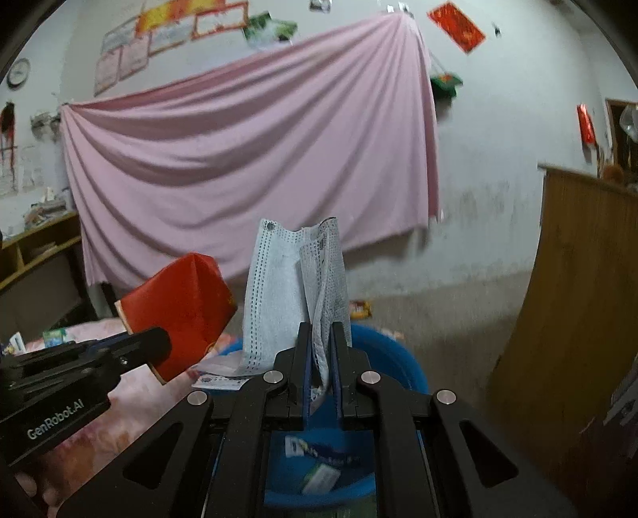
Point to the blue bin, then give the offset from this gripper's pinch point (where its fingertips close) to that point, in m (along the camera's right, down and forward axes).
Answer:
(394, 358), offset (0.094, 0.077, 0.143)

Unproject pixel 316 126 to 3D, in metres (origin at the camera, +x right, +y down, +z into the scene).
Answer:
(0.001, -0.553, 0.864)

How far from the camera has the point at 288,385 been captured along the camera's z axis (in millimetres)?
74

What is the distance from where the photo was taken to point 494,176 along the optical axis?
1.018m

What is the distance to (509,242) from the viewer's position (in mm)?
1178

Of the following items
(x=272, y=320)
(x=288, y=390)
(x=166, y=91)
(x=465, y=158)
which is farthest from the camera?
(x=465, y=158)

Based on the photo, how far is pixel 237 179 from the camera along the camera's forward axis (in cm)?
91.0

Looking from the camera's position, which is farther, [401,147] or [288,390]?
[401,147]

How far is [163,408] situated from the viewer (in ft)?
0.624

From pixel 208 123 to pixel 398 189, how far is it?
2.735 feet

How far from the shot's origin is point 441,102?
0.869 m

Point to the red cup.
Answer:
[184, 302]

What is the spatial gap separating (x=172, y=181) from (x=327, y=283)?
1045 millimetres

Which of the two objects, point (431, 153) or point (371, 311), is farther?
point (371, 311)

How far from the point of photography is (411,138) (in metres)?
0.862

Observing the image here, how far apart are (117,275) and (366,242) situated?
120.7 cm

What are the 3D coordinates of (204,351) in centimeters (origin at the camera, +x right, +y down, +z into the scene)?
(-7.5, 5.8, 14.6)

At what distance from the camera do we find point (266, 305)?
4.71 inches

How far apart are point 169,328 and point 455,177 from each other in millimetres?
1274

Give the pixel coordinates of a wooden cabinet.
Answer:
(577, 299)

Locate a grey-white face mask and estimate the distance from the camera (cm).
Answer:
(287, 290), 12.9 cm
